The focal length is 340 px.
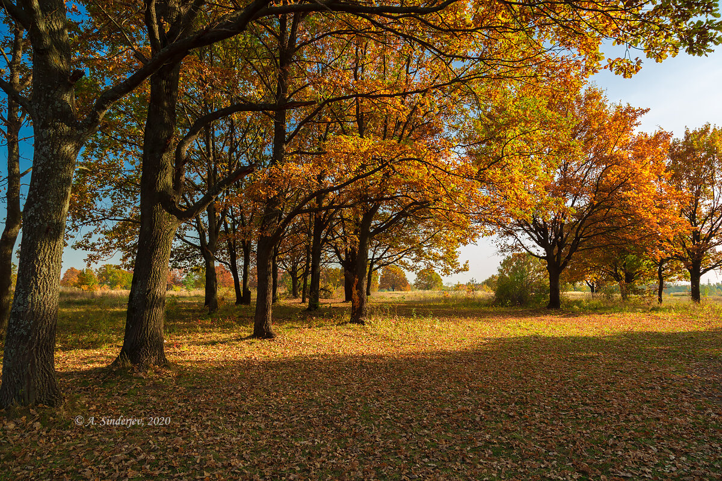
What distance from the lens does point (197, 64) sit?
9.11 m

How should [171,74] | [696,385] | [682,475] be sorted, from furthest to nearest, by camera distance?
[171,74]
[696,385]
[682,475]

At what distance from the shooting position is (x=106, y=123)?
12.4 m

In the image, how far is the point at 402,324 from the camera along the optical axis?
14086 mm

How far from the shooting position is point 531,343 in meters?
10.7

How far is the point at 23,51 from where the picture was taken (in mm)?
10555

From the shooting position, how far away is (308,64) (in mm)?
11203

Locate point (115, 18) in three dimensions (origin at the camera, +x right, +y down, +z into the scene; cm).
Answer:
(-638, -577, 877)

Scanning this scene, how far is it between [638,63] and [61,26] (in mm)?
9412

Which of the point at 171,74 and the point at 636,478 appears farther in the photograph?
the point at 171,74

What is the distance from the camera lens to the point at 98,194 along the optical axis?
16.4 meters

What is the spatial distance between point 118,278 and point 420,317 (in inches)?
2344

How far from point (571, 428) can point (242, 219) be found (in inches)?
800

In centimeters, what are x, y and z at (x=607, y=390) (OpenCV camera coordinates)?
(457, 278, 626)

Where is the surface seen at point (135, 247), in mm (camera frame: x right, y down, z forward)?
(-12914, 397, 19359)

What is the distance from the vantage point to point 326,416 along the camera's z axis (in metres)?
5.47

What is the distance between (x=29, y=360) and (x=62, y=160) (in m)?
3.04

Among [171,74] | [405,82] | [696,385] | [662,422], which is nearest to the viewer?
[662,422]

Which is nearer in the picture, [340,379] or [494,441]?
[494,441]

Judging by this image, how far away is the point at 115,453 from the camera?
414 centimetres

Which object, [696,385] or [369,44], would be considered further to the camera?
[369,44]

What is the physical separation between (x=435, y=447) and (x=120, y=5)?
1130cm

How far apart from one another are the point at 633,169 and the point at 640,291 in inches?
500
